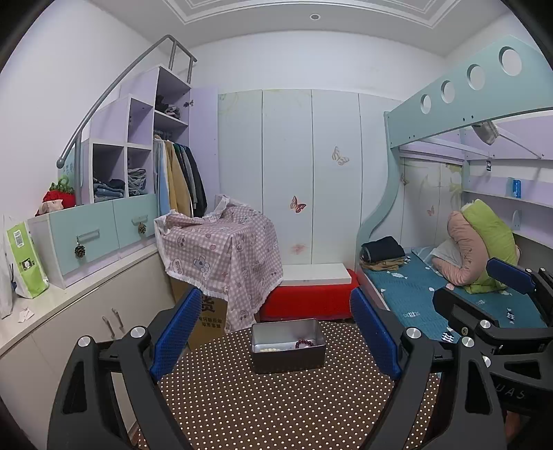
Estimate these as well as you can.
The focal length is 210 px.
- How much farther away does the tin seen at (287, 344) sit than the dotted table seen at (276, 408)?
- 0.17 meters.
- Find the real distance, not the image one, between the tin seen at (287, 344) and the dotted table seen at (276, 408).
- Estimated: 0.18 meters.
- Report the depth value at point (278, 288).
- About 1.49 meters from the camera.
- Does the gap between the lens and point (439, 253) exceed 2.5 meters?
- nope
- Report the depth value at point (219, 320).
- Roughly 1.13 meters from the viewpoint.
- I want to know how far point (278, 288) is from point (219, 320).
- Just about 0.51 meters.
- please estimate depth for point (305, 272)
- Point (305, 272) sits about 1.63 meters away.
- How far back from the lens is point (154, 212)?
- 1.13 meters.
